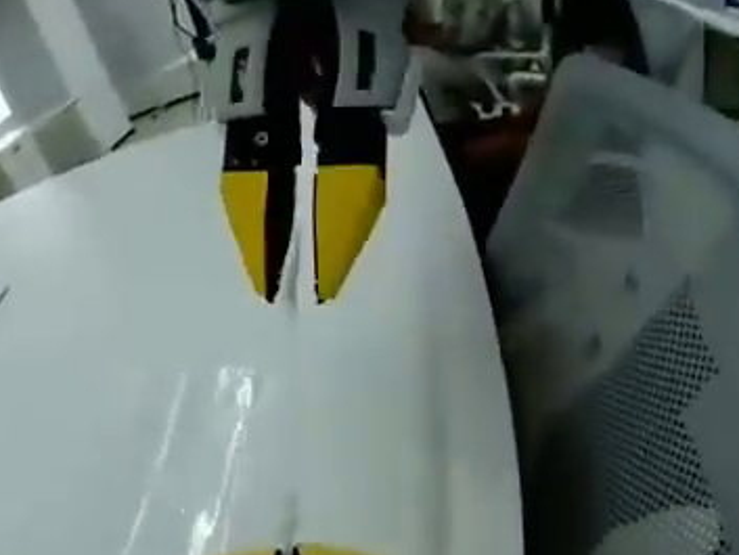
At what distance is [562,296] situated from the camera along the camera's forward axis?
0.781ft

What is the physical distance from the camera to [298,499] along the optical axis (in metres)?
0.21

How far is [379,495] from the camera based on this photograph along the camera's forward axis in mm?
205

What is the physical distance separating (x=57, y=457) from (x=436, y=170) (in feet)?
1.43

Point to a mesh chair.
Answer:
(708, 468)

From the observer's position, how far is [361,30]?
0.501 ft

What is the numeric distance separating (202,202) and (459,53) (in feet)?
4.39

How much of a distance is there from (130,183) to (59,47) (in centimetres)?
440.4

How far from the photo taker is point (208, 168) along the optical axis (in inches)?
22.88

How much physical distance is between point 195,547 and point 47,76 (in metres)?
5.08

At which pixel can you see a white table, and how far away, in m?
[61,424], 0.266 m

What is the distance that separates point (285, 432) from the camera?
24.2cm

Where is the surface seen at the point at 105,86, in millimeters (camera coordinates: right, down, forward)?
(-2675, -2191, 3869)

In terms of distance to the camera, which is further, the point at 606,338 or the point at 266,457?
the point at 266,457

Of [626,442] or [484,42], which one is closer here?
[626,442]

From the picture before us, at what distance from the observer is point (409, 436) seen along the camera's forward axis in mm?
230

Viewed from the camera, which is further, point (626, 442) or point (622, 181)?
point (622, 181)

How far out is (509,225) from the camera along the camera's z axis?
1.038ft

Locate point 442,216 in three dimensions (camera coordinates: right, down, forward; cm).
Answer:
(6.5, -5.4, 38.7)
